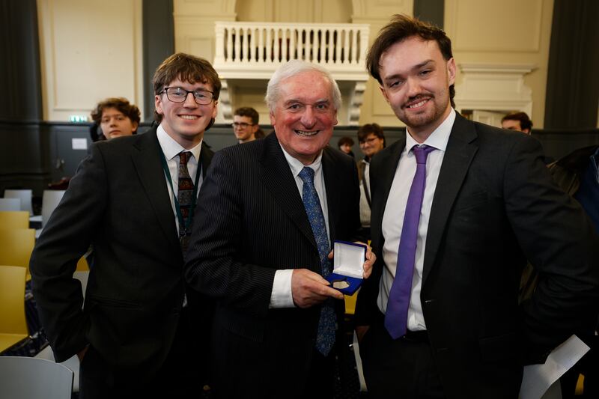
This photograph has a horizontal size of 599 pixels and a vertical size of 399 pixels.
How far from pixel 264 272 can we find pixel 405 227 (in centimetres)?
49

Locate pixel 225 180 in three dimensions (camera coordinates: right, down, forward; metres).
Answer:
(-0.25, -0.06, 1.33)

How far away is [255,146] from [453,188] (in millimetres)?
706

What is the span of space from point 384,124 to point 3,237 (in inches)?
254

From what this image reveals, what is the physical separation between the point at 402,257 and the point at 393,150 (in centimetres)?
48

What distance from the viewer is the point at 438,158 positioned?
133 cm

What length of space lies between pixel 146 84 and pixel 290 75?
7090mm

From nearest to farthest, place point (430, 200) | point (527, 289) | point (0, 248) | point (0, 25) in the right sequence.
point (430, 200) → point (527, 289) → point (0, 248) → point (0, 25)

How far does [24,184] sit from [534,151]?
27.8 feet

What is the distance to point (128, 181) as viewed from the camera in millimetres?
1410

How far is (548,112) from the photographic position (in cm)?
754

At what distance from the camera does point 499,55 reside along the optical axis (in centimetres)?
759

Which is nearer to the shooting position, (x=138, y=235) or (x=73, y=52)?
(x=138, y=235)

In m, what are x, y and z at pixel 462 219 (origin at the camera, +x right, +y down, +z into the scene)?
(0.50, 0.06, 1.18)

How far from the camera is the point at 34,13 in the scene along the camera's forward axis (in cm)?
715

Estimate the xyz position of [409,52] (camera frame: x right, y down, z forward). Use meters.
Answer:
(0.37, -0.50, 1.31)

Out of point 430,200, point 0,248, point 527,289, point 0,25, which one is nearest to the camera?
point 430,200

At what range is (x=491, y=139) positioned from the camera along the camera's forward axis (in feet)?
3.99

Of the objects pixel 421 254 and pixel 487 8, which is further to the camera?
pixel 487 8

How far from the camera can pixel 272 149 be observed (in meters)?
1.45

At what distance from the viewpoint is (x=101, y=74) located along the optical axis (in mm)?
7547

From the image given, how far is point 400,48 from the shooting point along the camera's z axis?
52.0 inches

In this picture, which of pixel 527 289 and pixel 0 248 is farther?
pixel 0 248
